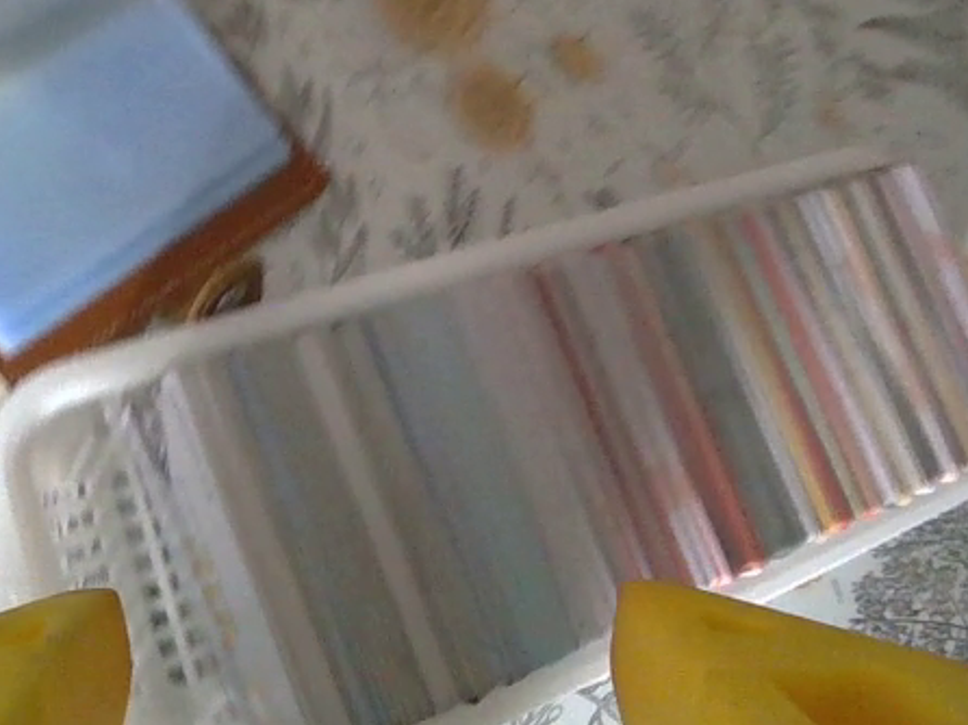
Horizontal move in the image needed to bring the cards at x=595, y=435 to the tray at x=313, y=304: left.
Which way the open holder at x=53, y=153 moves to reach the tray at x=313, y=304, left or right in the image: right.
In image terms, the vertical direction the tray at x=313, y=304 must move to reach the cards at x=595, y=435 is down.
The answer for where the open holder at x=53, y=153 is vertically in the image relative to the tray at x=313, y=304 is up.
